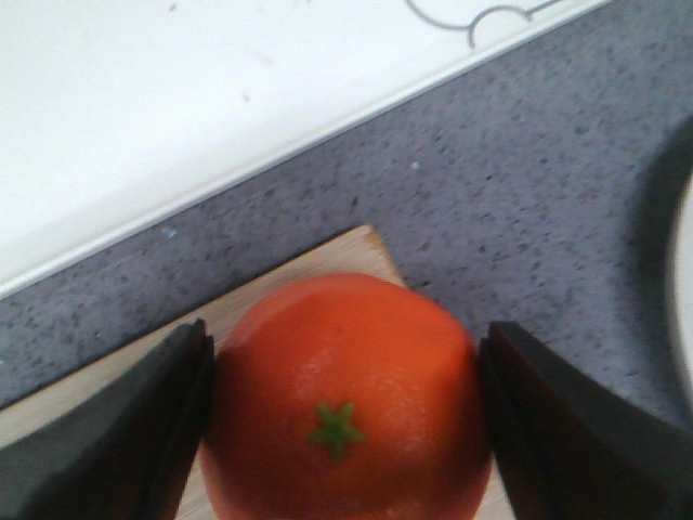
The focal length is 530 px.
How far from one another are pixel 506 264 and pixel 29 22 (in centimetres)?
21.0

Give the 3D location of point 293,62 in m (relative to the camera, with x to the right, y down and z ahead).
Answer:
(-0.022, -0.071, 0.217)

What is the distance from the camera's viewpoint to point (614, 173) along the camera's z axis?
0.223 meters

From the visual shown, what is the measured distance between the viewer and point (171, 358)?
0.098 metres

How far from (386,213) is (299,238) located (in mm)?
35

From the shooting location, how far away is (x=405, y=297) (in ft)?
0.394

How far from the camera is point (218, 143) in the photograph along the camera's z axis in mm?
203

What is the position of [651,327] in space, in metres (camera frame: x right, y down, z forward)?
(0.117, 0.035, 0.207)

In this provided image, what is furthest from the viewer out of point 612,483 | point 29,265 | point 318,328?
point 29,265

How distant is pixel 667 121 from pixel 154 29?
0.220 metres

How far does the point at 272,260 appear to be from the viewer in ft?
0.641

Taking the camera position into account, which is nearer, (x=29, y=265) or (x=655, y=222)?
(x=29, y=265)

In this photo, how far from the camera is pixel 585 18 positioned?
0.242m

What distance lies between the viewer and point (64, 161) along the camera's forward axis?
197 millimetres

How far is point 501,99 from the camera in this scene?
0.744 ft

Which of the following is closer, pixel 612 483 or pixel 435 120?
pixel 612 483

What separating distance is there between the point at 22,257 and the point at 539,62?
218 millimetres

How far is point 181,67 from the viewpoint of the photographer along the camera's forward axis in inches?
8.33

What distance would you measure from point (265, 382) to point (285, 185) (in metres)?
0.112

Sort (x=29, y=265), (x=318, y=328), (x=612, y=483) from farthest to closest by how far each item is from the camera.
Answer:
(x=29, y=265), (x=318, y=328), (x=612, y=483)

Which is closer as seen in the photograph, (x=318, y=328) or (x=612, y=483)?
(x=612, y=483)

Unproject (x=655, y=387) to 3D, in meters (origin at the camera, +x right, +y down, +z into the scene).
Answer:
(0.116, 0.057, 0.201)

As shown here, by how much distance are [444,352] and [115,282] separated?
12.8 centimetres
